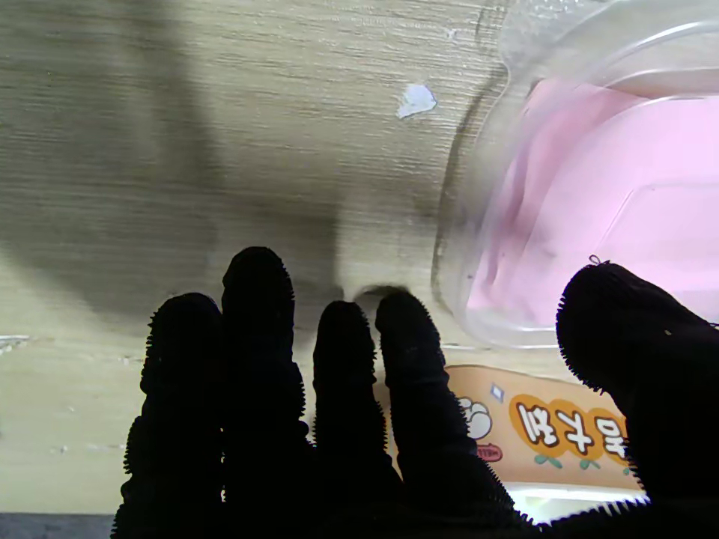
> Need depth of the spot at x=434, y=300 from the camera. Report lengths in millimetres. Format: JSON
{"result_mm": 148}
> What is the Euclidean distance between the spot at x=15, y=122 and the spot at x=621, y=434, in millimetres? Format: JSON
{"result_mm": 248}
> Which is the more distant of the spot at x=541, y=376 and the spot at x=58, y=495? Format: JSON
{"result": "spot at x=58, y=495"}
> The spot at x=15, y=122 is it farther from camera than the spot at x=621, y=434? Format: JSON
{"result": false}
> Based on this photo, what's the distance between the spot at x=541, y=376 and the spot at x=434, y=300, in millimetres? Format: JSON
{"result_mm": 84}
